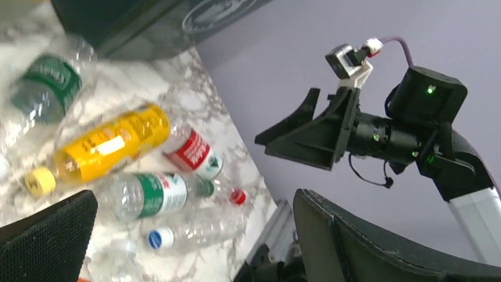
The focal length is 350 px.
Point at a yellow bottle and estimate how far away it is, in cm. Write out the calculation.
Position in the image: (111, 146)
Endpoints: (87, 132), (107, 172)
Size in the image = sqrt((107 - 87)^2 + (172 - 132)^2) = 45 px
Actual size ≈ 5.5 cm
Distance from the camera = focal length * actual size / size in the image = 350 * 5.5 / 45 = 42.8 cm
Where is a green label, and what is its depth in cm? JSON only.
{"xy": [50, 71], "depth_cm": 39.7}
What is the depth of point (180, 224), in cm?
50.0
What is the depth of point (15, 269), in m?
0.088
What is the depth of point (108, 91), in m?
0.553
